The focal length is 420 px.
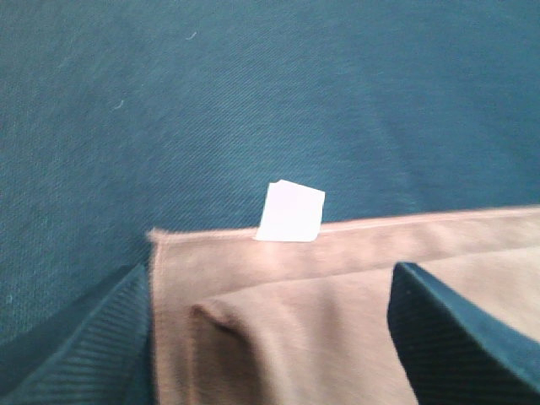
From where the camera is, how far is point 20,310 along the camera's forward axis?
17.7cm

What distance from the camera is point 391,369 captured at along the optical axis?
0.202 meters

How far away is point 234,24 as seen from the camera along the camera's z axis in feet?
0.953

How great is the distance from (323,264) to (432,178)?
10.2cm

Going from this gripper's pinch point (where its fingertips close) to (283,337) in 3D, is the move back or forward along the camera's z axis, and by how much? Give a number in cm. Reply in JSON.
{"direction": "forward", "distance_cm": 7.8}

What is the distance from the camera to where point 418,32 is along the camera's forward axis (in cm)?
35.0

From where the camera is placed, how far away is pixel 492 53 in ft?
1.201

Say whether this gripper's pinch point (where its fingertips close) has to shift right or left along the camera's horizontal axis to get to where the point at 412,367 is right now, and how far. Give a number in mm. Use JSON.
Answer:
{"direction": "right", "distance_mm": 36}

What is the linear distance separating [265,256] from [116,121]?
0.109 meters

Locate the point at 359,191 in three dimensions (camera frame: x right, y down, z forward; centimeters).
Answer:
(5.5, 0.5, 25.3)

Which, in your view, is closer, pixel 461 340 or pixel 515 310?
pixel 461 340

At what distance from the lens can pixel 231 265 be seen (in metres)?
0.213

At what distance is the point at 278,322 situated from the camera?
202 millimetres

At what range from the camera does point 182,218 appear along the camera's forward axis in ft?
0.700

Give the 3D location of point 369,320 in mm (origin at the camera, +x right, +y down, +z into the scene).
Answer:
(52, 70, 216)

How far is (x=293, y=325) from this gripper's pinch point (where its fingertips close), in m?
0.092

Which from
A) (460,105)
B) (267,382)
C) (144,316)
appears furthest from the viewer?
(460,105)

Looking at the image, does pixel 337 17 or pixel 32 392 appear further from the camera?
pixel 337 17

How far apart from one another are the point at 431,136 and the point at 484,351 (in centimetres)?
23.7

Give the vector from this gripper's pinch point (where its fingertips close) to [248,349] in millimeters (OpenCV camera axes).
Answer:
(-9, 41, 64)

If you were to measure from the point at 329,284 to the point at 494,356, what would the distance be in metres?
0.151

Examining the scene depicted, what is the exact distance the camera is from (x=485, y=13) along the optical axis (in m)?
0.399

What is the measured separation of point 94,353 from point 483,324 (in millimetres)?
79

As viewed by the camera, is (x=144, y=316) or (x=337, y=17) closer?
(x=144, y=316)

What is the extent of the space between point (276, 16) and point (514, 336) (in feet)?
0.909

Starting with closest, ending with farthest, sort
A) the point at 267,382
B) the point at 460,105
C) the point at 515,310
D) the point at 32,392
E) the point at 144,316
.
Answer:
the point at 32,392 → the point at 144,316 → the point at 267,382 → the point at 515,310 → the point at 460,105

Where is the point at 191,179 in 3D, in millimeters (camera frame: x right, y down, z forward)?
(-41, -3, 223)
